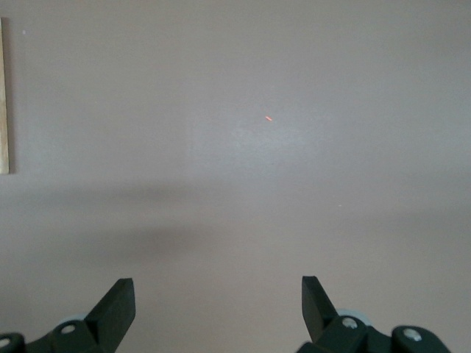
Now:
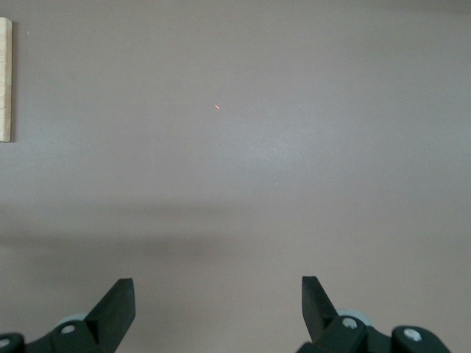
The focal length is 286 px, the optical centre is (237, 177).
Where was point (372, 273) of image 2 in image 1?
[446, 300]
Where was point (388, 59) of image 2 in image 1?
[460, 56]
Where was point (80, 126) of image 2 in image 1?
[99, 149]
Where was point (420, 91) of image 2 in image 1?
out of view
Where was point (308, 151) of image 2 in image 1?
[374, 166]
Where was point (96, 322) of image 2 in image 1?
on the gripper
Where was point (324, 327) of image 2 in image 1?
on the gripper
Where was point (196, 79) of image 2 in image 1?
[241, 86]
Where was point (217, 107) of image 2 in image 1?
[268, 119]
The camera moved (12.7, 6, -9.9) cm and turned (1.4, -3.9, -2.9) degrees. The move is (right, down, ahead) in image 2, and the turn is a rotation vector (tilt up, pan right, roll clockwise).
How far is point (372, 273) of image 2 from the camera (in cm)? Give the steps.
Match in image 1: (446, 300)
Lens distortion: small
Without the rotation = (446, 300) rotated by (-1.4, 3.9, 2.9) degrees = (473, 327)
Parallax in x = 473 - 372 = 101 px
Pixels from centre = 473 - 237 = 236 px
Depth = (focal length · move right - pixels from centre · move ahead) / parallax = (286 · 12.7 - 236 · (-9.9)) / 101 = (3632.2 - (-2336.4)) / 101 = 5968.6 / 101 = 59.1 cm
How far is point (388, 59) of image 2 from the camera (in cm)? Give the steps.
Match in image 1: (460, 56)
Lens distortion: small
Without the rotation = (460, 56) rotated by (-1.4, 3.9, 2.9) degrees = (497, 70)
Parallax in x = 497 - 388 = 109 px
Pixels from centre = 497 - 237 = 260 px
Depth = (focal length · move right - pixels from centre · move ahead) / parallax = (286 · 12.7 - 260 · (-9.9)) / 109 = (3632.2 - (-2574)) / 109 = 6206.2 / 109 = 56.9 cm
